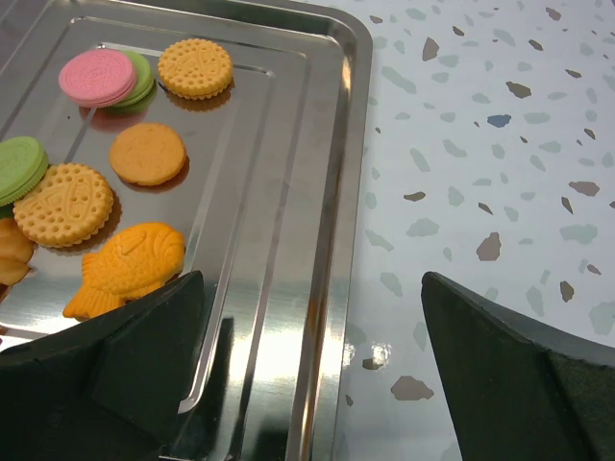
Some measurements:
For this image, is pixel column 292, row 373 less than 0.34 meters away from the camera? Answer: Yes
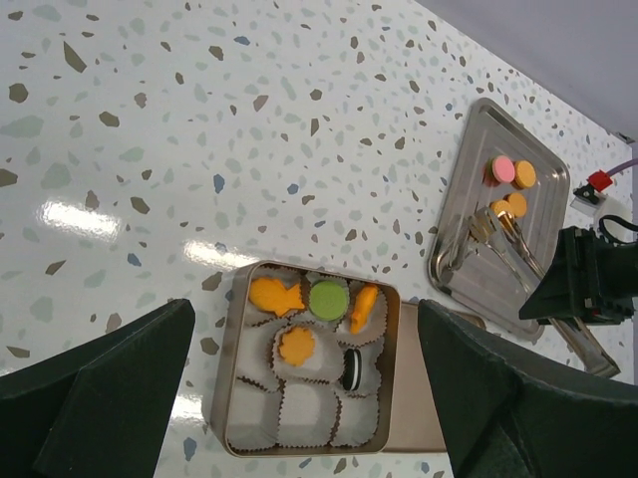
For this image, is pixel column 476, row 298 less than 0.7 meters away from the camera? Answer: Yes
